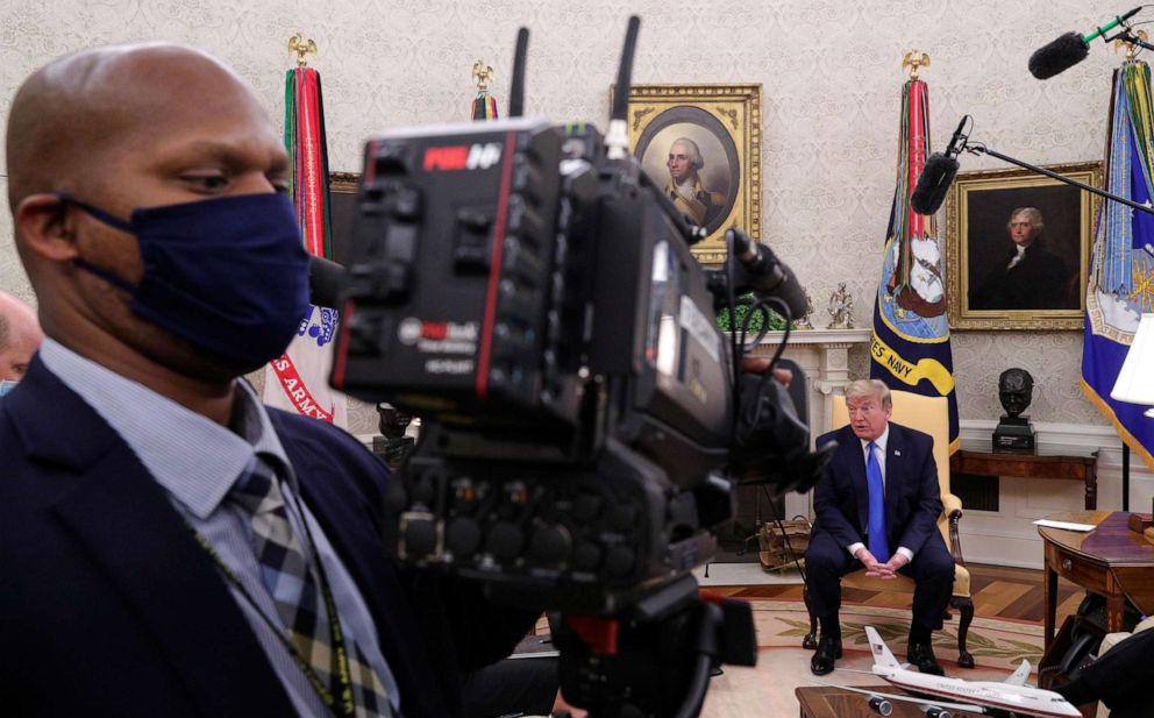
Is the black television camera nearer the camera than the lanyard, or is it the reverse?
The black television camera, by the look of it.

